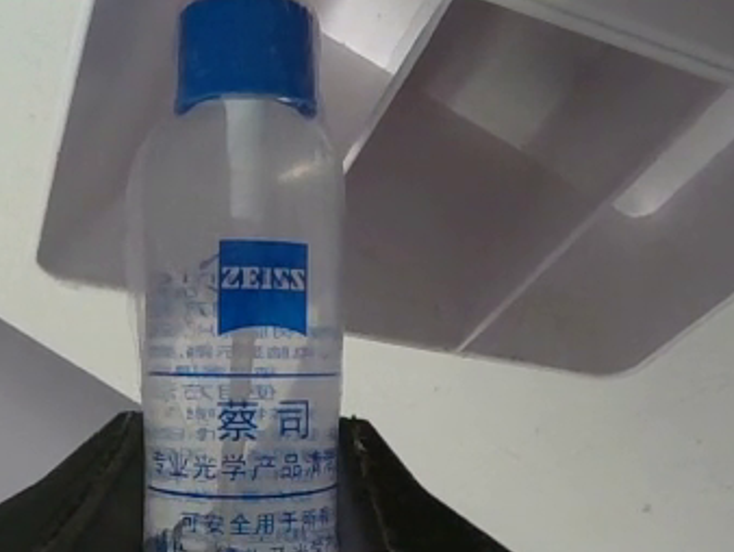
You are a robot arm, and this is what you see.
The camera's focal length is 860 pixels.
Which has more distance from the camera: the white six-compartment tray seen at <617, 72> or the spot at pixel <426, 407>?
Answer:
I think the spot at pixel <426, 407>.
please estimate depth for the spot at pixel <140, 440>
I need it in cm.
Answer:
13 cm.
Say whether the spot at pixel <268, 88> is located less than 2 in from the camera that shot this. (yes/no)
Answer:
No.
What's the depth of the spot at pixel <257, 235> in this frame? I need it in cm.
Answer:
Around 12 cm.
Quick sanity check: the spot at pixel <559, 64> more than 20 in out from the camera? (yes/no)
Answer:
No.
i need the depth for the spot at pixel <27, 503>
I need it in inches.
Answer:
It's roughly 4 in from the lens.
